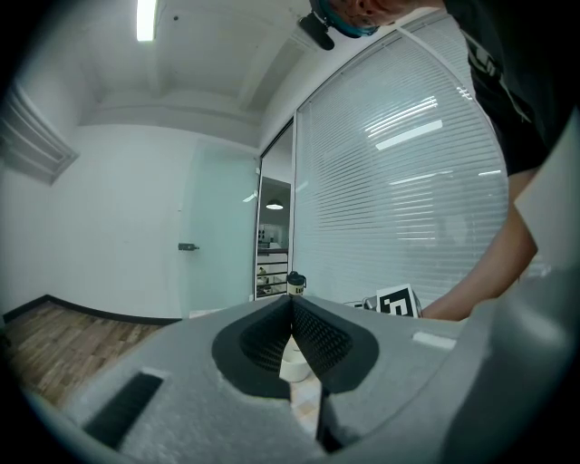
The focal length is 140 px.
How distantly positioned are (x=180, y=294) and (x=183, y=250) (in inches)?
20.70

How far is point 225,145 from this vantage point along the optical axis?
1.580m

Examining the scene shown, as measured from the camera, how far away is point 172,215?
1.254m

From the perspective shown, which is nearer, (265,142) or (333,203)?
(333,203)

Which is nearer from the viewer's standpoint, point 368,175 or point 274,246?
point 368,175

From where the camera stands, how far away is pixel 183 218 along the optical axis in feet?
4.323

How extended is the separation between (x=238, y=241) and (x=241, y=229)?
6.00 inches

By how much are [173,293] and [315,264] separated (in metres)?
1.628

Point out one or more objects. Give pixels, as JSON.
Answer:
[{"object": "cup", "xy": [294, 361]}]

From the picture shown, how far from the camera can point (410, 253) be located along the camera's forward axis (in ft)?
1.339

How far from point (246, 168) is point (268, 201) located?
1.893 ft

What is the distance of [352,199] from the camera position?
632 mm

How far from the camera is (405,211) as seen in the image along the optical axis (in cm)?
43.5

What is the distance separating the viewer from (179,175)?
50.81 inches

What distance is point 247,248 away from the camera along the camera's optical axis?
1704 millimetres

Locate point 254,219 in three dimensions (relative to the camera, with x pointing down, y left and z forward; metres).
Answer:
(-0.146, 0.488, 1.768)

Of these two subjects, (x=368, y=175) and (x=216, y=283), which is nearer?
(x=368, y=175)

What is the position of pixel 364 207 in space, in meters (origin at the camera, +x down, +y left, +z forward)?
(-0.105, -0.337, 0.580)
